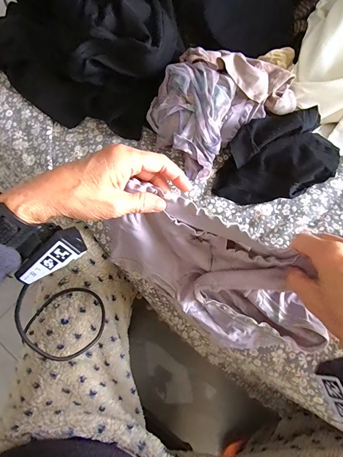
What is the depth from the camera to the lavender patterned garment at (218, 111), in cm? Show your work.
Opposite edges: (148, 111), (293, 111)
True size across the line of sight ~ 22.0 cm
Apparent size = 293 - 148 = 145 px
Focal length ~ 280 px
Depth = focal length * true size / apparent size = 280 * 22.0 / 145 = 42.5 cm
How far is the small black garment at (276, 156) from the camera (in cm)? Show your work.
Opposite edges: (214, 178), (340, 156)
True size across the line of sight ~ 18.9 cm
Apparent size = sqrt((340 - 214)**2 + (178 - 156)**2) = 128 px
Depth = focal length * true size / apparent size = 280 * 18.9 / 128 = 41.3 cm
